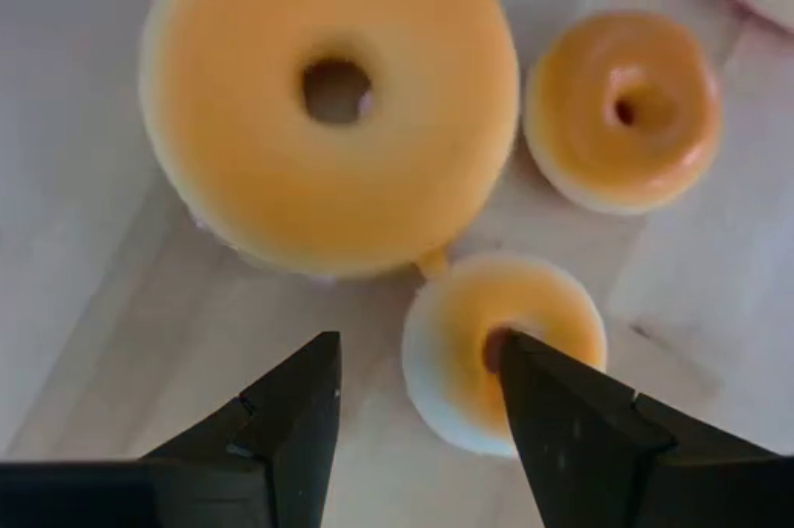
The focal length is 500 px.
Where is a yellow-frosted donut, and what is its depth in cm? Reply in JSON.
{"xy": [622, 94], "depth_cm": 11.6}
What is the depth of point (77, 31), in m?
0.12
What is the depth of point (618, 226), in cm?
13.4
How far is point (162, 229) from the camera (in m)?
0.12
